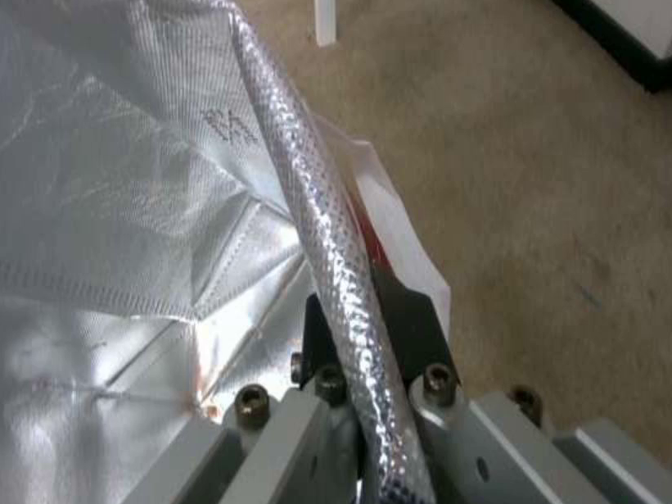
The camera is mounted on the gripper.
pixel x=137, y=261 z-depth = 23.2 cm
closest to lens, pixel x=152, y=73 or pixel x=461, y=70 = pixel x=152, y=73
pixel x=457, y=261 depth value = 68.1 cm
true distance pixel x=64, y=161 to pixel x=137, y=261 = 5.5 cm
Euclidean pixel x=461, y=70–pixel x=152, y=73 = 89.4 cm
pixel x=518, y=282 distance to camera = 65.3 cm
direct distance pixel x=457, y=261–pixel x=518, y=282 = 10.0 cm
